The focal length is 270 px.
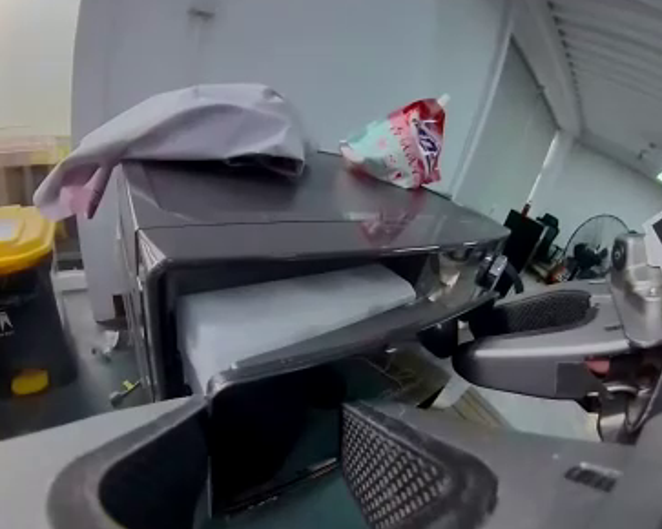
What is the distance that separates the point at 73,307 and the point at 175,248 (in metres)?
1.281

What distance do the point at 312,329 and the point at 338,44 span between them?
1246 mm

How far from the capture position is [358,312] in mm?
147

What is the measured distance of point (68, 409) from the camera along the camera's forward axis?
55.6cm

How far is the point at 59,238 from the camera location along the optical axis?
926mm

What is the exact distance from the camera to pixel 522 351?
0.441 ft

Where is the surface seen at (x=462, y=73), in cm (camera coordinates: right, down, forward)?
(89.7, -121.1, 154.8)

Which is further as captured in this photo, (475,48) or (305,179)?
(475,48)

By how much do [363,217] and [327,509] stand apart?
33.52 inches

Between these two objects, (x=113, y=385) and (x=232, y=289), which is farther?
(x=113, y=385)

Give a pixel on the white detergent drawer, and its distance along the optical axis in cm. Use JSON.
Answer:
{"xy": [283, 311], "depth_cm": 14.2}

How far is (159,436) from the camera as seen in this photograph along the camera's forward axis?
0.173 feet

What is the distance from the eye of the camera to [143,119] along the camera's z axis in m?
0.201

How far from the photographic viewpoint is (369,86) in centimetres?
116.3

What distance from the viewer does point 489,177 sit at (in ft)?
9.163

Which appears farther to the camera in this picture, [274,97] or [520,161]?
[520,161]

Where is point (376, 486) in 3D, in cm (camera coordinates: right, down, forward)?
(1.6, 6.6, 7.1)

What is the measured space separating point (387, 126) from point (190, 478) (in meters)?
0.552
